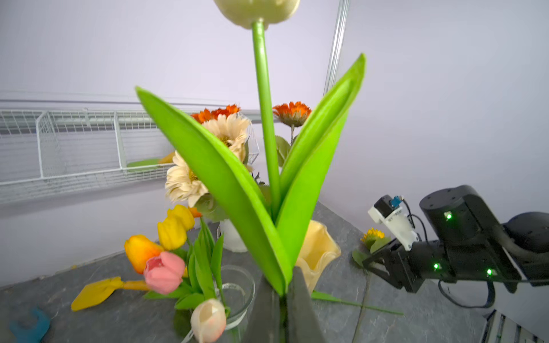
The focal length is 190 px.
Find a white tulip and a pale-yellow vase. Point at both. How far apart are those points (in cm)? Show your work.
White tulip: pixel (208, 319), depth ≈ 18.3 cm
Pale-yellow vase: pixel (315, 248), depth ≈ 41.7 cm
Difference in the image plane ≈ 15.1 cm
Depth difference = 41.7 − 18.3 = 23.4 cm
Straight-line distance = √(difference in the image plane² + depth difference²) = √(15.1² + 23.4²) = 27.8 cm
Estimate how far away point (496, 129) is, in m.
0.495
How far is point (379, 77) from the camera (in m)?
0.712
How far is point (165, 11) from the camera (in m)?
0.469
